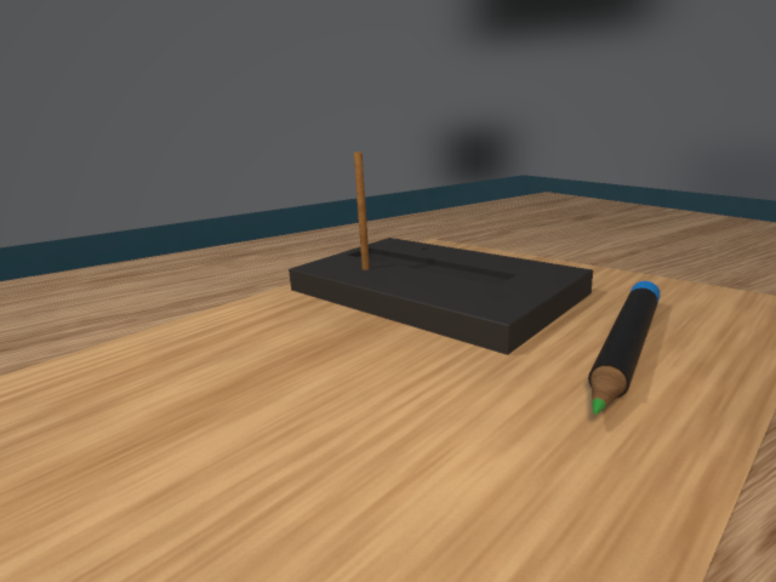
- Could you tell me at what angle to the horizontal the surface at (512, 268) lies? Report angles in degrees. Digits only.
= 2
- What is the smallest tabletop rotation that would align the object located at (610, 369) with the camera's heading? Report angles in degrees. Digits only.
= 33
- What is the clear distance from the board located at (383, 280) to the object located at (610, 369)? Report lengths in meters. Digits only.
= 0.02
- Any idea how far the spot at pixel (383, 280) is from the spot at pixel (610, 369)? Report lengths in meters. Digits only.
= 0.14
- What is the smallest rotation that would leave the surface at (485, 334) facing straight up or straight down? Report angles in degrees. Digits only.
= 90
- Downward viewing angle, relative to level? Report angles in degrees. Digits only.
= 19
